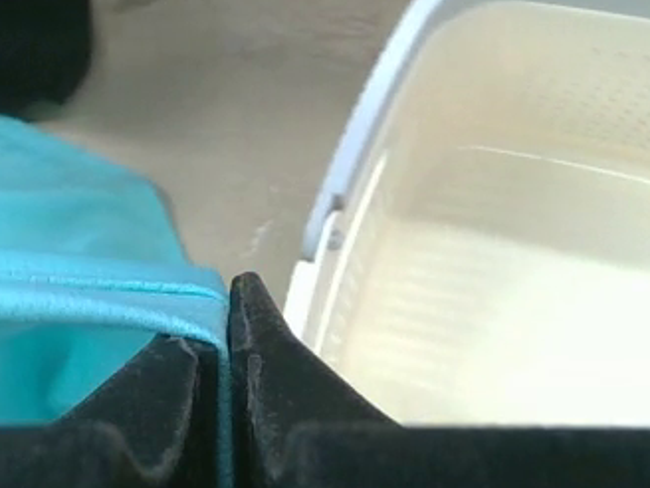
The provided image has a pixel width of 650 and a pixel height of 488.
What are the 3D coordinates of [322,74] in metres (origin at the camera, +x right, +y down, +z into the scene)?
(-0.003, -0.110, 0.507)

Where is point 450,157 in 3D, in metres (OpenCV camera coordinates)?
(0.075, -0.053, 0.484)

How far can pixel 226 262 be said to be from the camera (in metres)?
0.489

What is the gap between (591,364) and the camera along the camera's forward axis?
46.4 cm

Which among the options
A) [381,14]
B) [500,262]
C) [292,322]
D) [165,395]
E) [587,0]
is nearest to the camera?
[165,395]

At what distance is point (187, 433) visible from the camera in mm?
77

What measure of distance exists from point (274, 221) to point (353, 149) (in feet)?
0.668

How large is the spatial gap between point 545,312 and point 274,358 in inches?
15.50

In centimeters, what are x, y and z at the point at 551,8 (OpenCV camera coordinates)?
(9.0, -9.4, 31.9)

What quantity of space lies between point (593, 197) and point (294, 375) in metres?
0.416

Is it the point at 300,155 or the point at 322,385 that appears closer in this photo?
the point at 322,385

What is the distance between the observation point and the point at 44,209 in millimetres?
476

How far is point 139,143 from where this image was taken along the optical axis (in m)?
0.505

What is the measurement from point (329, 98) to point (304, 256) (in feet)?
0.766

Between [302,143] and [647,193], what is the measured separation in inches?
8.10

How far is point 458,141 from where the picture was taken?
47.7 cm

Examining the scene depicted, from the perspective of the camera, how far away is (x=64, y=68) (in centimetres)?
49.9

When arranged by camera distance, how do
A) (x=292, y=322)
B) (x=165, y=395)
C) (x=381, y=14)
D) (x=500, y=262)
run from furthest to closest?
(x=381, y=14) > (x=500, y=262) > (x=292, y=322) > (x=165, y=395)

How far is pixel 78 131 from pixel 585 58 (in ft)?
1.053

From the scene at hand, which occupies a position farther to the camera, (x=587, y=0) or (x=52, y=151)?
(x=52, y=151)

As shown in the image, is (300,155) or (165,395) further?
(300,155)

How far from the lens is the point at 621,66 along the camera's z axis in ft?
1.164

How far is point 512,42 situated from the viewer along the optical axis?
34.7cm
